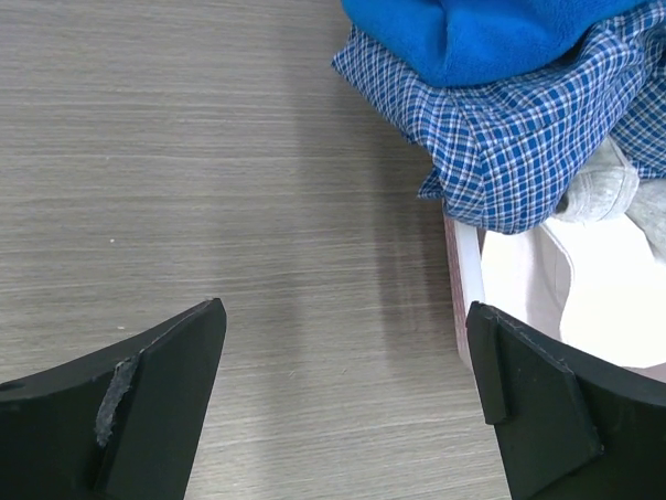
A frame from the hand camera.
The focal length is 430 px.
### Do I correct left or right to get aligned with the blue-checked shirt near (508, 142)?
I'm going with right.

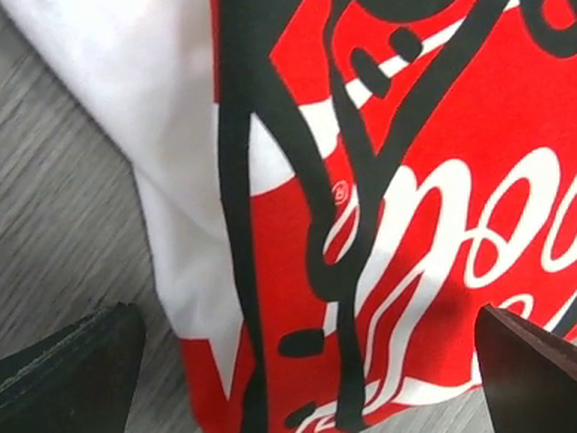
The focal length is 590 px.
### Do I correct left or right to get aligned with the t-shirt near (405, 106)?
I'm going with right.

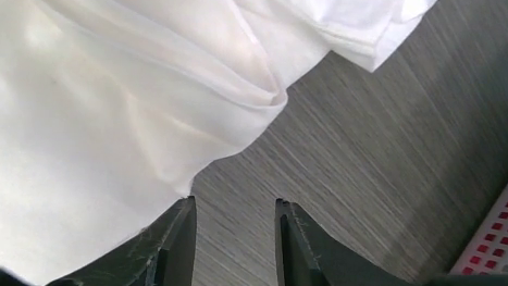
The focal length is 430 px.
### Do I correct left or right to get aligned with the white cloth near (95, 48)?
I'm going with left.

